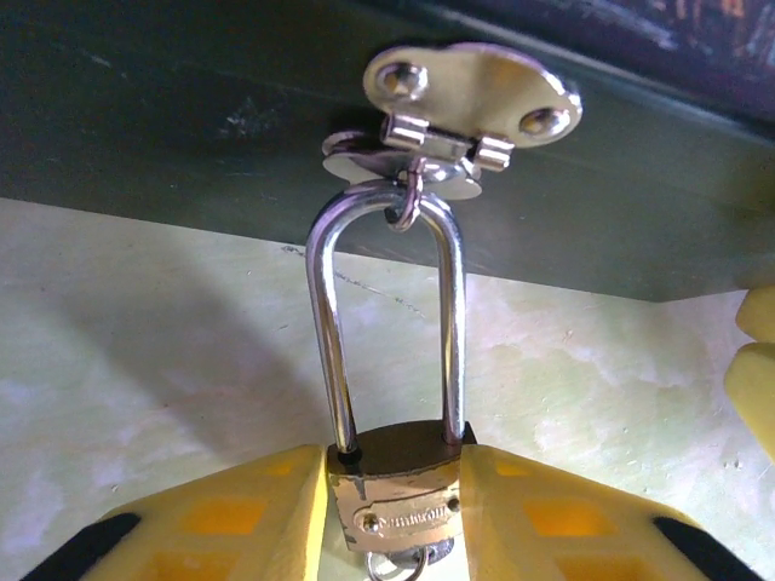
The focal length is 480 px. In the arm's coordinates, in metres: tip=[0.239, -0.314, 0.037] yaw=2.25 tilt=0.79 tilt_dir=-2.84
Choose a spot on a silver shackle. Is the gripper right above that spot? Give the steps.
Silver shackle: pixel (329, 327)
Where the gripper would land: (391, 438)
Offset right in the image ≈ -0.016 m
Offset up in the image ≈ 0.020 m
Image right, in the arm's axes = (cos(yaw), sin(yaw)) = (cos(2.25), sin(2.25)) = (-0.628, 0.778)
Image up, in the arm's axes = (-sin(yaw), cos(yaw)) = (-0.778, -0.628)
Move = offset right · image right + offset up · image up = -0.016 · (-0.628, 0.778) + 0.020 · (-0.778, -0.628) = (-0.006, -0.025) m
New position = tip + move = (0.239, -0.314) + (-0.006, -0.025) = (0.233, -0.339) m
Length of the move = √((-0.006)² + (-0.025)²) = 0.026 m
Lined up (within 0.02 m)? 0.026 ≥ 0.02, so no
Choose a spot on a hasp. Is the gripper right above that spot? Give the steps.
Hasp: pixel (472, 97)
Where the gripper would land: (391, 438)
Offset right in the image ≈ -0.009 m (as if seen from straight overhead; perspective puts the point's pixel right of the landing spot)
Offset up in the image ≈ 0.042 m
Image right, in the arm's axes = (cos(yaw), sin(yaw)) = (cos(2.25), sin(2.25)) = (-0.628, 0.778)
Image up, in the arm's axes = (-sin(yaw), cos(yaw)) = (-0.778, -0.628)
Move = offset right · image right + offset up · image up = -0.009 · (-0.628, 0.778) + 0.042 · (-0.778, -0.628) = (-0.027, -0.033) m
New position = tip + move = (0.239, -0.314) + (-0.027, -0.033) = (0.212, -0.347) m
Length of the move = √((-0.027)² + (-0.033)²) = 0.043 m
Lined up (within 0.02 m)? 0.043 ≥ 0.02, so no
